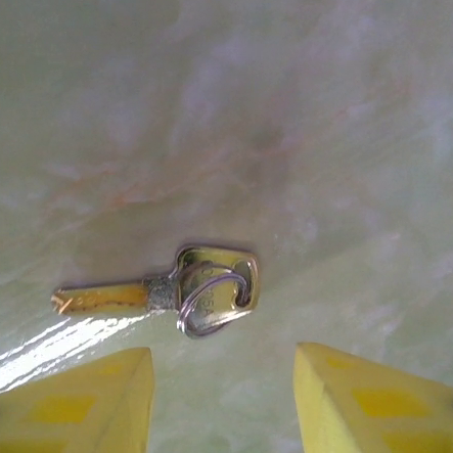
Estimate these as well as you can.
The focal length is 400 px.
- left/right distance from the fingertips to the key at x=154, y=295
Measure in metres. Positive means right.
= -0.018
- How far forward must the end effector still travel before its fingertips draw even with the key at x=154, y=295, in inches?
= 0.7
